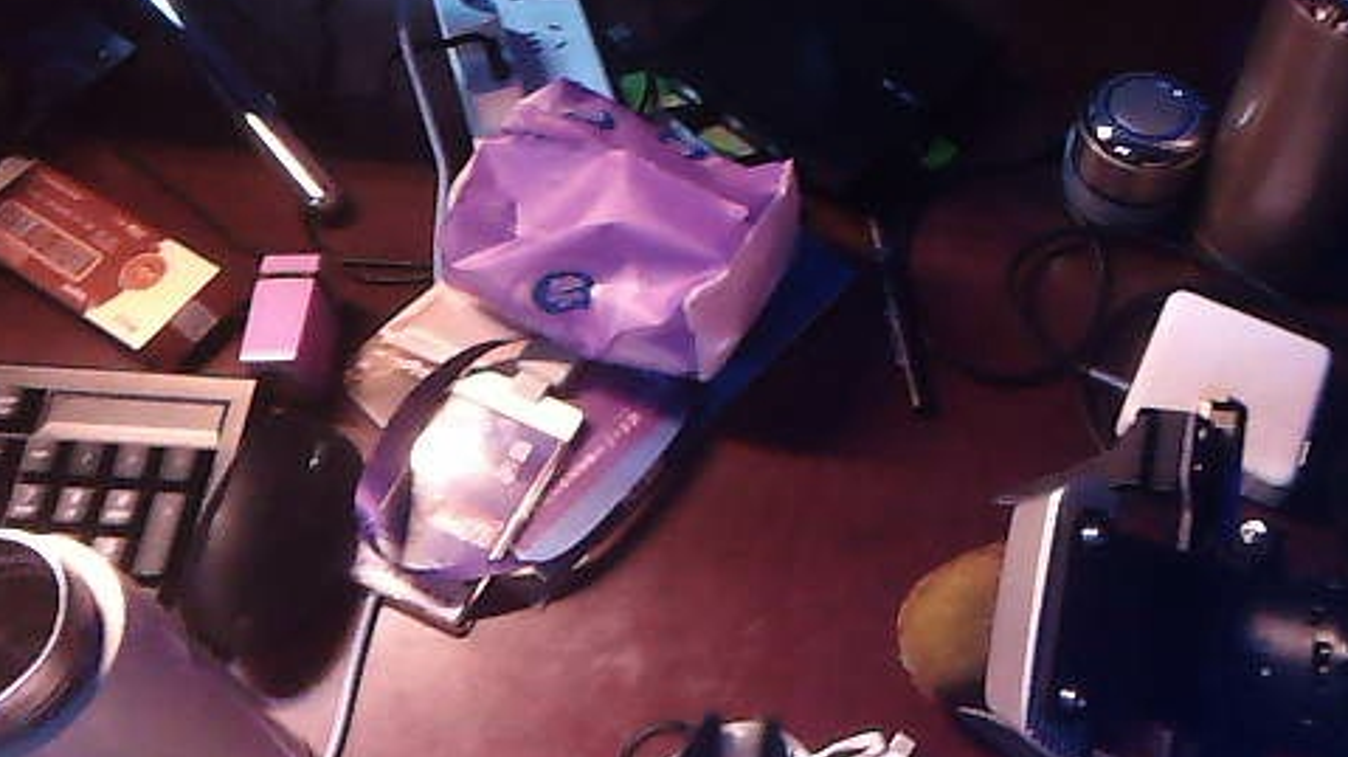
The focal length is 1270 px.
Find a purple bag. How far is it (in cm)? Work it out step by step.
Location: (598, 226)
Edges: (462, 176), (770, 292)
Size in pixels = √((770 − 462)² + (292 − 176)²) = 329 px
Real size ≈ 14.5 cm
Depth = focal length × real size ÷ size in pixels = 1270 × 14.5 ÷ 329 = 56.0 cm
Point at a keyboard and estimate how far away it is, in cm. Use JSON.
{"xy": [102, 457], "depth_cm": 53.7}
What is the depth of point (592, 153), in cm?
56.1
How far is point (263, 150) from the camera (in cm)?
65.5
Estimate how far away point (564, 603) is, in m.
0.55
